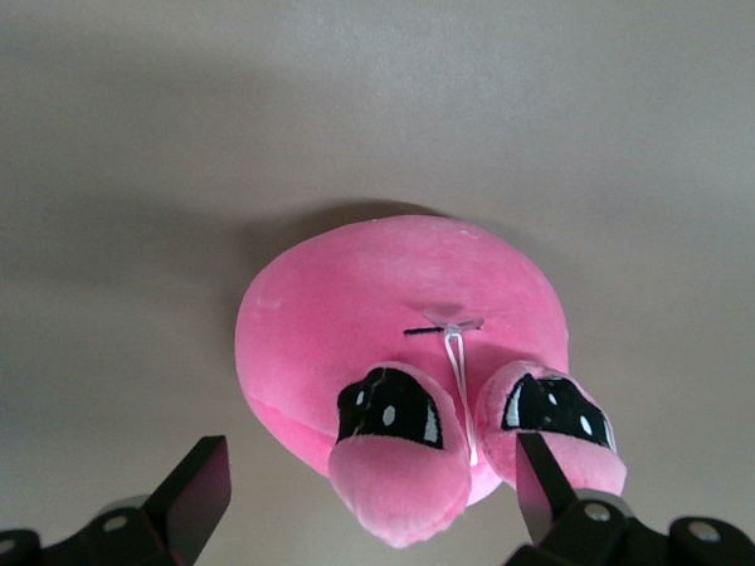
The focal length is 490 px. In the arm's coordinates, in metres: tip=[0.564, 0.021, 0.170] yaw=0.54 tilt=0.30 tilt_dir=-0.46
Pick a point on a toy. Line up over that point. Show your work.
Toy: pixel (400, 340)
Going straight down, the gripper lands at: (373, 443)
Gap right in the image: about 0.017 m
Gap up in the image: about 0.013 m
Image right, in the arm's axes = (cos(yaw), sin(yaw)) = (cos(0.54), sin(0.54)) = (0.858, 0.514)
Image up, in the arm's axes = (-sin(yaw), cos(yaw)) = (-0.514, 0.858)
Move = gap right * image right + gap up * image up = 0.017 * (0.858, 0.514) + 0.013 * (-0.514, 0.858) = (0.008, 0.020) m
Target = tip + move = (0.564, 0.021) + (0.008, 0.020) = (0.572, 0.041) m
Length of the move = sqrt(0.008^2 + 0.020^2) = 0.022 m
Lined up before the move (within 0.02 m)? 0.022 >= 0.02, so no
